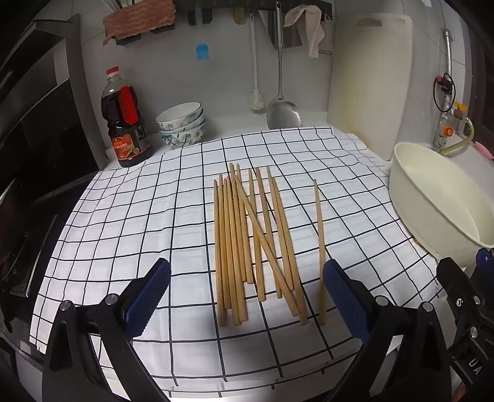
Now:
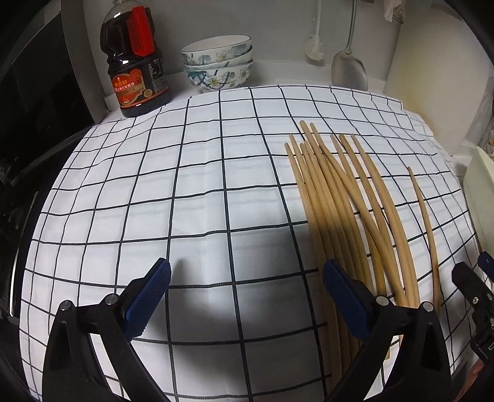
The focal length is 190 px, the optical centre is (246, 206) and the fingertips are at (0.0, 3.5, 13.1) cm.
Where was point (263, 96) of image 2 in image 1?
[209, 148]
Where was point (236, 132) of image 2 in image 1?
[187, 176]
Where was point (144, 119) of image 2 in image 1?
[134, 169]
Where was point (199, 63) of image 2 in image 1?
[167, 129]
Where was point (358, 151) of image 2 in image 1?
[267, 177]
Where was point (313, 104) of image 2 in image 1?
[244, 149]
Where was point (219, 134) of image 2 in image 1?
[178, 178]
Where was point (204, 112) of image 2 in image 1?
[171, 164]
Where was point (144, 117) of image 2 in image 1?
[134, 168]
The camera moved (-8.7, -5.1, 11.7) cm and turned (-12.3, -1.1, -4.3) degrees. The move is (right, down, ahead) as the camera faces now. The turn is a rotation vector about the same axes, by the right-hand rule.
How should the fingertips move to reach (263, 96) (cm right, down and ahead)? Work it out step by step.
Same point in image 1: (209, 148)
Lens distortion: too large to triangulate
Estimated depth ≈ 24.4 cm
Right of the camera ≈ 2.4 cm
Down from the camera ≈ -16.3 cm
Offset = (right, down, depth) − fingertips = (2.4, -16.3, 24.4) − (0.0, 3.5, 13.1) = (2.4, -19.8, 11.3) cm
If I closed now, would that point be between the fingertips? no
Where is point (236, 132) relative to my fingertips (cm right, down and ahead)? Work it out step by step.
Same point in image 1: (187, 176)
Lens distortion: too large to triangulate
Estimated depth ≈ 21.0 cm
Right of the camera ≈ -1.3 cm
Down from the camera ≈ -8.7 cm
Offset = (right, down, depth) − fingertips = (-1.3, -8.7, 21.0) − (0.0, 3.5, 13.1) = (-1.3, -12.2, 7.9) cm
If I closed now, would that point be between the fingertips? no
